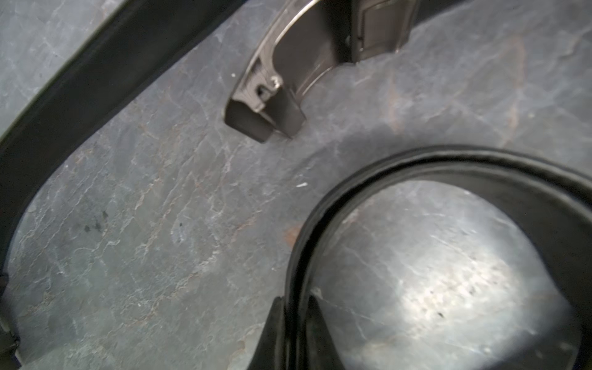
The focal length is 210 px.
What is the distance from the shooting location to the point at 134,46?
115 mm

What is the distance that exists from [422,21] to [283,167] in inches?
3.56

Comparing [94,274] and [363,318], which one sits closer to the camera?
[363,318]

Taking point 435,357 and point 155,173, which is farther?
point 155,173

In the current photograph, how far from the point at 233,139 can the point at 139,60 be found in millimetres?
72

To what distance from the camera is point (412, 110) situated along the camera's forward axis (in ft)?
0.31

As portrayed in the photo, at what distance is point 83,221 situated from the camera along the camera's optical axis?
153 mm

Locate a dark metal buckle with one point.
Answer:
[272, 95]

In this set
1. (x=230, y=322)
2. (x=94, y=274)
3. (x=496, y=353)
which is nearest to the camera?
(x=496, y=353)

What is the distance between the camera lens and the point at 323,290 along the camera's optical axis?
10.7cm

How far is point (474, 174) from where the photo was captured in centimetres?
8.8

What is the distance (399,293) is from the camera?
98 millimetres

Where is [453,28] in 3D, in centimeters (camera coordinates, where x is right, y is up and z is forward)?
(7.1, 6.5, 9.1)

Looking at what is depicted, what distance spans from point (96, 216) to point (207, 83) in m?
0.12

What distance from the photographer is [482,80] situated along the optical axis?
3.49 inches

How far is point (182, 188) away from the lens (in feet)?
0.43

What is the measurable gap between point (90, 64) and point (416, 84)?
0.565ft

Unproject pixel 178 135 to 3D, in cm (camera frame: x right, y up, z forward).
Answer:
(-7.3, 3.0, 13.0)
